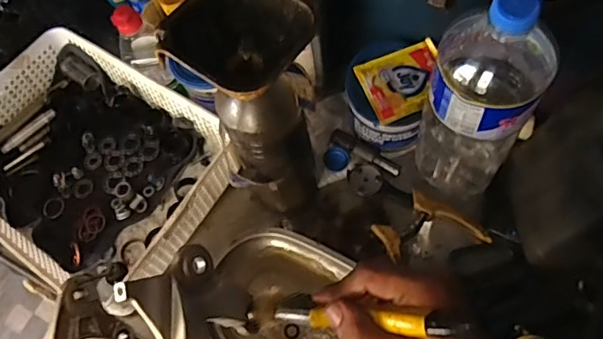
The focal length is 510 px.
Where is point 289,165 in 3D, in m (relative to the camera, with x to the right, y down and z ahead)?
(-0.013, -0.005, 0.518)

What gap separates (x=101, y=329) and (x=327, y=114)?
14.18 inches

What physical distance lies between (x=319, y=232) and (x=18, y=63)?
0.451m

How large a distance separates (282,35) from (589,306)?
41.3 centimetres

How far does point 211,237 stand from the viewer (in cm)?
62.3

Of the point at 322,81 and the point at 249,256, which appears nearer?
the point at 249,256

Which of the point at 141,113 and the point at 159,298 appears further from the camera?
the point at 141,113

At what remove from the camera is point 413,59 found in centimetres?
57.7

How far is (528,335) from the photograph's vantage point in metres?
0.521

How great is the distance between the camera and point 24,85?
672mm

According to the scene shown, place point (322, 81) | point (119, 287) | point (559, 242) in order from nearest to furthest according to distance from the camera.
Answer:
1. point (119, 287)
2. point (559, 242)
3. point (322, 81)

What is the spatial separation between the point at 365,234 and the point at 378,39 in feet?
0.756

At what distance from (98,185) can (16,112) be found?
0.164 m

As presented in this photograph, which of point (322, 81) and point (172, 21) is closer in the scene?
point (172, 21)

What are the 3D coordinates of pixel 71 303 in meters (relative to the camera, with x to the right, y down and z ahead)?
(-0.203, 0.118, 0.457)

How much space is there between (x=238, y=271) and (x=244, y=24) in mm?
305

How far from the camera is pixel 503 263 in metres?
0.566

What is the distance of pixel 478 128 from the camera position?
0.424 metres

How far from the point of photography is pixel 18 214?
2.066 ft

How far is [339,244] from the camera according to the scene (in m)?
0.601

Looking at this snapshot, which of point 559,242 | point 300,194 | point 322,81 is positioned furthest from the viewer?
point 322,81

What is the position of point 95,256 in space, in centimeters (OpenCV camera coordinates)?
(-24.5, 10.2, 60.7)

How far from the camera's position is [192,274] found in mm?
368
